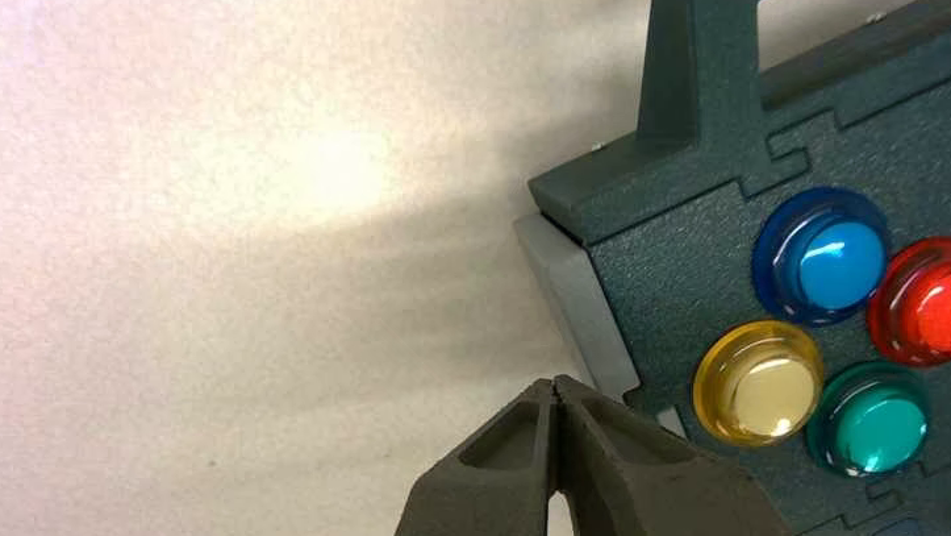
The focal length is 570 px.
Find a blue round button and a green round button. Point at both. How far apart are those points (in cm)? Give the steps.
Blue round button: at (822, 246), depth ≈ 12.5 cm
Green round button: at (868, 427), depth ≈ 14.0 cm
Difference in the image plane ≈ 4.7 cm
Depth difference = 14.0 - 12.5 = 1.5 cm
Distance = √(difference in the image plane² + depth difference²) = √(4.7² + 1.5²) = 4.9 cm
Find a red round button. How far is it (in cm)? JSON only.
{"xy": [934, 302], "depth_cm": 13.1}
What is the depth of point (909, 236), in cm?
13.5
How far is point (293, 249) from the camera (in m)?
0.202
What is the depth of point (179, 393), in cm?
21.1
